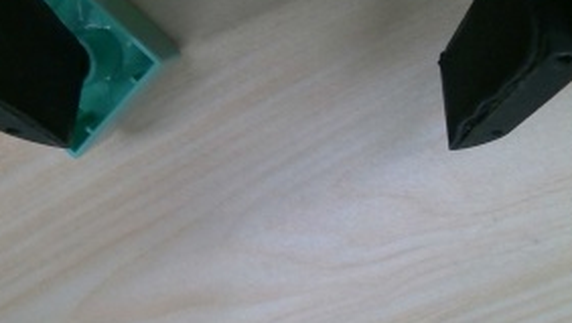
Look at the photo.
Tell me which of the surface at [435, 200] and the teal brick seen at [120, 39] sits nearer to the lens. the teal brick seen at [120, 39]
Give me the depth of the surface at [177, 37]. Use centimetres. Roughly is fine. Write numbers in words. twelve centimetres
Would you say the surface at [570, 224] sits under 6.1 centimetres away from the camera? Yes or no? no
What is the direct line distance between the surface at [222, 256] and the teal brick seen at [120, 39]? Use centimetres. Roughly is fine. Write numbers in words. seven centimetres
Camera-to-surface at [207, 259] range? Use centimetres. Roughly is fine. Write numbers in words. fourteen centimetres
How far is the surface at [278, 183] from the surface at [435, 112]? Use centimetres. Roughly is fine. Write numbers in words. five centimetres
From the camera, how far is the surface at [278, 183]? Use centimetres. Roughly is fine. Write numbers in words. thirteen centimetres
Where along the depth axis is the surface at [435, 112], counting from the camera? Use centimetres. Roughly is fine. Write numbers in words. twelve centimetres
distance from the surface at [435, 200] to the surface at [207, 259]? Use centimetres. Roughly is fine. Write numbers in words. seven centimetres
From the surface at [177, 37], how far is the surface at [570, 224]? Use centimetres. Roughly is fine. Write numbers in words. thirteen centimetres
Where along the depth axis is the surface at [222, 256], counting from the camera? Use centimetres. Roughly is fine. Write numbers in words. fourteen centimetres
